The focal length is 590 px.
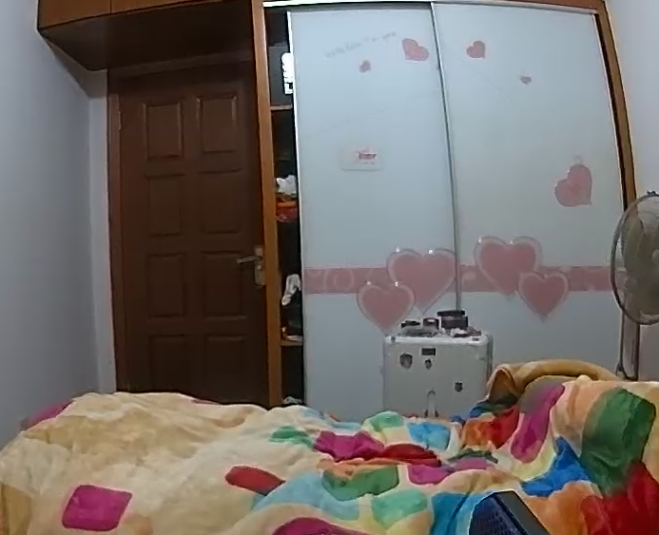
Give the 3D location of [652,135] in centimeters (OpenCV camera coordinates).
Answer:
(131.4, -55.3, 207.3)

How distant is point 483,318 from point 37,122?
6.846 ft

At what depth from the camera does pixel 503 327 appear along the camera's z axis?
7.446ft

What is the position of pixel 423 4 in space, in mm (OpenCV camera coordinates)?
(440, -1131, 2344)

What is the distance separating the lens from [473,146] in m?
2.317

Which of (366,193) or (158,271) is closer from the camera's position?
(366,193)

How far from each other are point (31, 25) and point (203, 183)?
1.178 metres

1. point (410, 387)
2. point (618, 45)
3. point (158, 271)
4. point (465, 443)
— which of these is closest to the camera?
point (465, 443)

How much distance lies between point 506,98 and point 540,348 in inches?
39.96

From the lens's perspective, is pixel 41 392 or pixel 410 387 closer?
pixel 410 387

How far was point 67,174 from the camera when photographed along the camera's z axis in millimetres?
2690

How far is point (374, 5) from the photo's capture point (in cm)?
235.8

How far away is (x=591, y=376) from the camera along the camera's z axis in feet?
3.888

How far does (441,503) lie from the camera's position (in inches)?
28.53

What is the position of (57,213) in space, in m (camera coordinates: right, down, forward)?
(-1.263, -0.279, 2.557)

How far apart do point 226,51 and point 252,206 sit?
2.752ft

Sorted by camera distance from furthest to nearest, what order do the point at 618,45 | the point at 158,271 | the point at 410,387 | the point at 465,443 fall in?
the point at 158,271 > the point at 618,45 > the point at 410,387 > the point at 465,443

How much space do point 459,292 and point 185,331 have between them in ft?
4.635

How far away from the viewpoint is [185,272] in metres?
2.932

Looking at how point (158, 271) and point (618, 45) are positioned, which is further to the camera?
point (158, 271)

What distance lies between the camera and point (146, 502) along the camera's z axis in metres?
0.717

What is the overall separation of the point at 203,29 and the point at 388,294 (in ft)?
4.929

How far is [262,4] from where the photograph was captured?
7.626 ft
